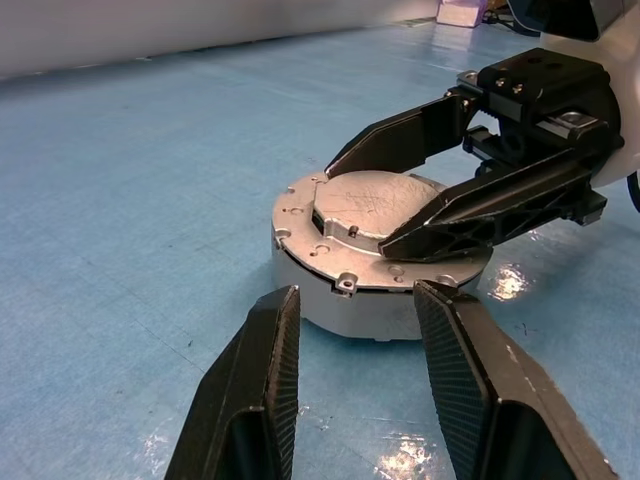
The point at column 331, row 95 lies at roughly 43.2 cm from the camera.
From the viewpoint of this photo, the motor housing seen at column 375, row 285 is 13.5 cm away.
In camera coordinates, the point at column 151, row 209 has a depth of 23.3 cm.
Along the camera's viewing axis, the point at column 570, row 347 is 17.0 cm out.
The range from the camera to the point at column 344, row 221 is 15.2 cm.
